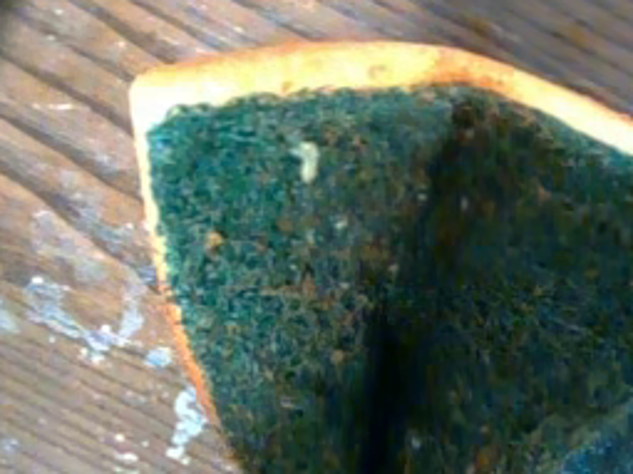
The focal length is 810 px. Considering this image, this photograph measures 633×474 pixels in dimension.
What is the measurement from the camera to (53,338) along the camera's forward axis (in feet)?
0.638

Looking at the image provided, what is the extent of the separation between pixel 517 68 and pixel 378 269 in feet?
0.438

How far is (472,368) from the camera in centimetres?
7.4

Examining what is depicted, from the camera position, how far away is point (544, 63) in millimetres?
194

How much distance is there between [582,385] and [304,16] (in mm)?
145

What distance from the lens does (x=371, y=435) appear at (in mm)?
77

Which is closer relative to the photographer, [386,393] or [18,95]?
[386,393]

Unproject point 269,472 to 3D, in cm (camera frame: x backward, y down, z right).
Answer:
(-7.2, 2.1, -0.4)

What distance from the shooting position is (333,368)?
7.5 centimetres

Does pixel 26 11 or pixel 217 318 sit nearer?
pixel 217 318

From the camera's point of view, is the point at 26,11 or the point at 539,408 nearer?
the point at 539,408

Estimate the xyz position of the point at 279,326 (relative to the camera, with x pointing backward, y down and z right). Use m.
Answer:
(-0.073, 0.008, -0.003)

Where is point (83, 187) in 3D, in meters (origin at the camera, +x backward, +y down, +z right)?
(-0.196, -0.012, -0.055)

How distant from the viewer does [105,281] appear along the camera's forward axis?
195 millimetres

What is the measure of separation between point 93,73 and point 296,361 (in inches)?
5.64

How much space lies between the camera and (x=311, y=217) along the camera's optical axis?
0.073 metres

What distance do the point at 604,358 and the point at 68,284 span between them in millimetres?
151

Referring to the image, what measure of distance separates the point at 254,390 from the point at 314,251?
0.013 metres

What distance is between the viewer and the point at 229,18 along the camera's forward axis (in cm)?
19.6

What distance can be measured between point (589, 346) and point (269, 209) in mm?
31

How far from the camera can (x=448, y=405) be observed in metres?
0.074
